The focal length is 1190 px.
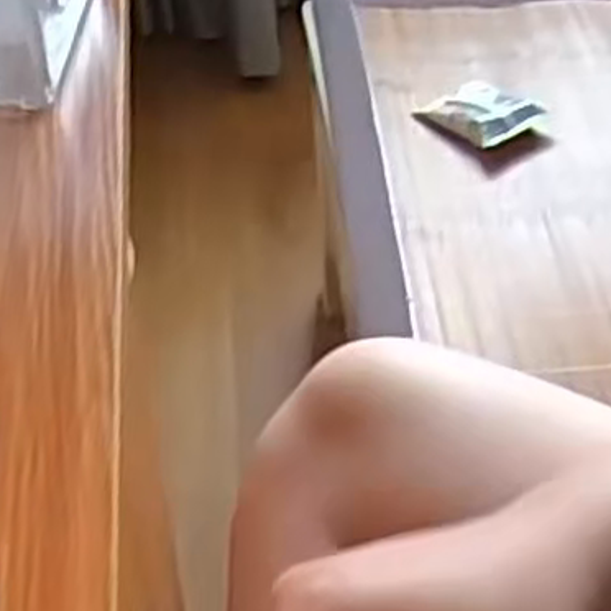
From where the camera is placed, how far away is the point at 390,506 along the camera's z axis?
51.8cm

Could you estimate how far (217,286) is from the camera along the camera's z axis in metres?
1.546

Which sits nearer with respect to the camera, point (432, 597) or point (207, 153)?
point (432, 597)

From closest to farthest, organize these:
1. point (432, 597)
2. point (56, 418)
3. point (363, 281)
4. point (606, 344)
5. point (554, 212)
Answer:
point (432, 597)
point (56, 418)
point (606, 344)
point (554, 212)
point (363, 281)

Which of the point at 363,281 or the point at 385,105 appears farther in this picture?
the point at 363,281

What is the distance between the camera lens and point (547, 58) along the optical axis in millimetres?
1240

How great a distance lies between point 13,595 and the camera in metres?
0.358

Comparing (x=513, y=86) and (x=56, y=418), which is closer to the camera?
(x=56, y=418)

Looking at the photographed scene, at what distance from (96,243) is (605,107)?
80.1 cm

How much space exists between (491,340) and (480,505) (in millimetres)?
417

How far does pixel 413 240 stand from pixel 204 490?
0.553 metres

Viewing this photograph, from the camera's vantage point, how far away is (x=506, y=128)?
1110 millimetres

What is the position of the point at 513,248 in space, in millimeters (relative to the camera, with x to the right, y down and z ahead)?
(176, -48, 1001)

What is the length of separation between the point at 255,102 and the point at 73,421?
154.4 cm

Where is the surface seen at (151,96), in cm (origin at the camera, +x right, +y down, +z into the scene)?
(-21.5, -29.6, 170.3)

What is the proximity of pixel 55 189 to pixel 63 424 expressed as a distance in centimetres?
13.7

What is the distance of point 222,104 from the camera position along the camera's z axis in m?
1.831

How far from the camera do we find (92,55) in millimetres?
606

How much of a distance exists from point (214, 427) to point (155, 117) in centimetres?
44.1

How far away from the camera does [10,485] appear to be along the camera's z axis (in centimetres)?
39.5

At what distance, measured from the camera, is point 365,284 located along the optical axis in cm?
139.2

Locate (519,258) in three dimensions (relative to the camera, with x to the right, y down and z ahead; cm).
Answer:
(18.0, -3.9, 99.1)

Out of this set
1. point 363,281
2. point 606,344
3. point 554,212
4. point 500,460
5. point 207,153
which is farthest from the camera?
point 207,153
